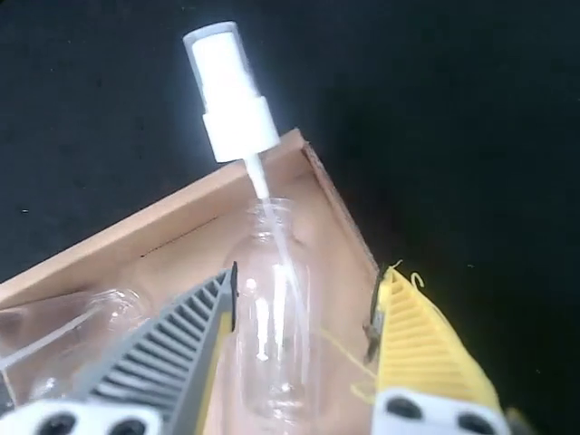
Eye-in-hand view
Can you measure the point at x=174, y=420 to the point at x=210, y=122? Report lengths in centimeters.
around 9.1 centimetres
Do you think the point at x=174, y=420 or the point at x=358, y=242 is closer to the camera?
the point at x=174, y=420
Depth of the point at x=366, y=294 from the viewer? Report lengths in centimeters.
around 19.3 centimetres
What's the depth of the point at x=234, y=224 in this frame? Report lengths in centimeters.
around 21.0 centimetres
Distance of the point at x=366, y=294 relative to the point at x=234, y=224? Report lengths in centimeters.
around 7.3 centimetres
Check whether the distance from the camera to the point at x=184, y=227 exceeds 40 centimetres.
no
